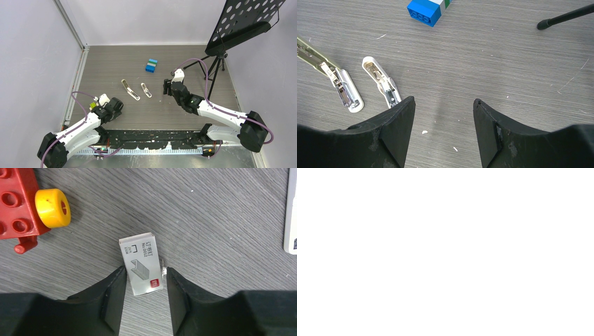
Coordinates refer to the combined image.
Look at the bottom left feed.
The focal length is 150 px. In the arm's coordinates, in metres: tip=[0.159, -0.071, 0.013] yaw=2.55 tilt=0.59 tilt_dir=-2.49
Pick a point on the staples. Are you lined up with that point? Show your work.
Staples: at (140, 257)
Spot straight below the gripper: (145, 271)
Error right in the picture ≈ -0.006 m
Error up in the picture ≈ 0.019 m
Picture right, in the arm's axes = (cos(yaw), sin(yaw)) = (cos(2.55), sin(2.55)) = (-0.830, 0.558)
Picture up, in the arm's axes = (-sin(yaw), cos(yaw)) = (-0.558, -0.830)
Move = error right × picture right + error up × picture up = -0.006 × (-0.830, 0.558) + 0.019 × (-0.558, -0.830) = (-0.006, -0.019) m
New position = tip + move = (0.159, -0.071) + (-0.006, -0.019) = (0.153, -0.090) m
Length of the move = √((-0.006)² + (-0.019)²) = 0.01992 m
Lined up (within 0.02 m)? 0.01992 < 0.02, so yes
